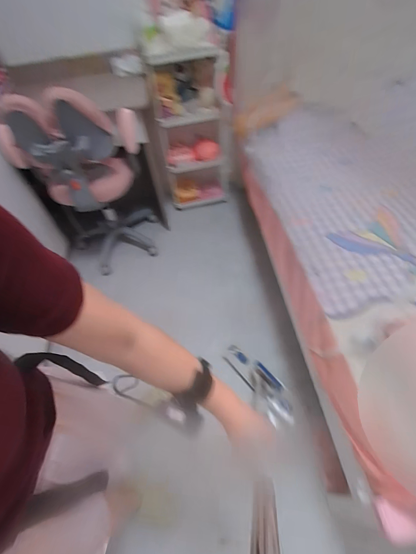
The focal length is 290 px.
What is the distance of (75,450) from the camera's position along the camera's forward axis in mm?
439

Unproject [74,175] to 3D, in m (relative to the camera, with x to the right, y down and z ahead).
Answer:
(-0.579, -0.438, 1.234)

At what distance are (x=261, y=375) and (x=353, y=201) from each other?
0.88 m

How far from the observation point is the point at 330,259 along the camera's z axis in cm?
99.6

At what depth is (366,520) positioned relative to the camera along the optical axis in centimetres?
88.6

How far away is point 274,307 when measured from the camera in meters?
1.41

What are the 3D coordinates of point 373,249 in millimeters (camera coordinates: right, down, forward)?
(576, -96, 996)

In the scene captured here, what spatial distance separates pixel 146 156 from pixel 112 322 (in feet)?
4.65

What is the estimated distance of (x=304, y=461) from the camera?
1.06m

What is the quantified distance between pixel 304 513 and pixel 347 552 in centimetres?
14.4

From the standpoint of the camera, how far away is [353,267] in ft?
3.15

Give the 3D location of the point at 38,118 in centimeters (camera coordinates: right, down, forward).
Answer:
(-65.8, -61.4, 110.5)

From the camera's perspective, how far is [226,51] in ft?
4.24

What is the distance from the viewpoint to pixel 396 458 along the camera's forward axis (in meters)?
0.64

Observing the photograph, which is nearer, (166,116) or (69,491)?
(69,491)

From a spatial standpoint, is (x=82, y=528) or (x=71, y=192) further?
(x=71, y=192)

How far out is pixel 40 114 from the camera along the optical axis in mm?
1096

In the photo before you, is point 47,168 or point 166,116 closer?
point 47,168

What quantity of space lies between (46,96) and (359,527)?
186.4 cm

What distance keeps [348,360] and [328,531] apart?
599mm

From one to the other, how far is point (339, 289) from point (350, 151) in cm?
80.3

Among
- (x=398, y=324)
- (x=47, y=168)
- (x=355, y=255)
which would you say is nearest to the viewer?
(x=398, y=324)

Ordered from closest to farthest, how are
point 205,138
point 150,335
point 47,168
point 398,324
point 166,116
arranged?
point 150,335
point 398,324
point 47,168
point 166,116
point 205,138
